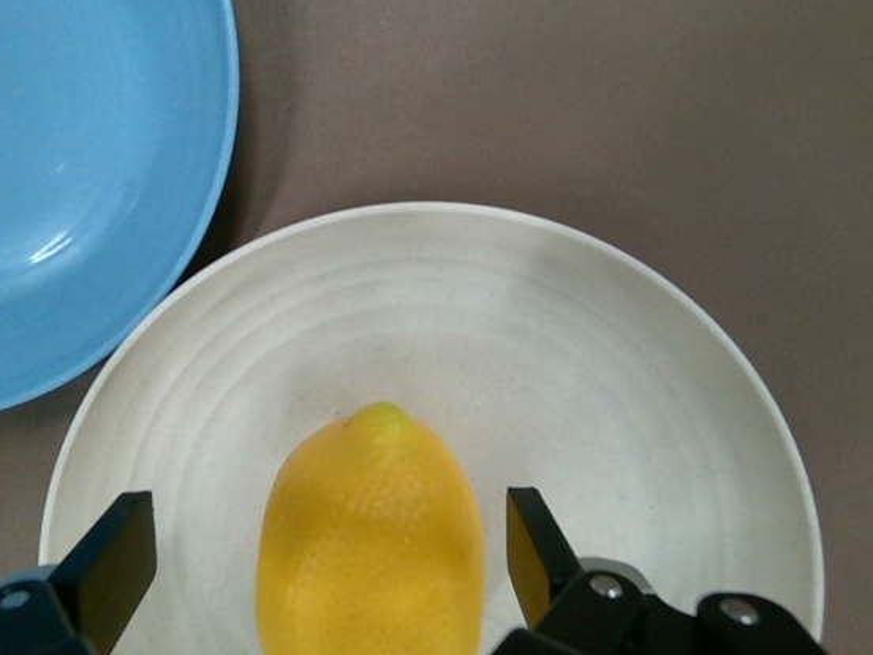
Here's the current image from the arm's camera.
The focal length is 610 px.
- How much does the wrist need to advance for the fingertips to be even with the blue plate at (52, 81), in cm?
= 4.0
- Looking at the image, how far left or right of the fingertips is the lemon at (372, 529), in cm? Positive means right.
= 1.1
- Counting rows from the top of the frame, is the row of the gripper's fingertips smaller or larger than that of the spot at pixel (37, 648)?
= smaller
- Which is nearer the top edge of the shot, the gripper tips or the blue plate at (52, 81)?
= the blue plate at (52, 81)
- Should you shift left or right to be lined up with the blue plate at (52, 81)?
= left
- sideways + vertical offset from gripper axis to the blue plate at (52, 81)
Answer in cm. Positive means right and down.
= [-8.8, -11.7]
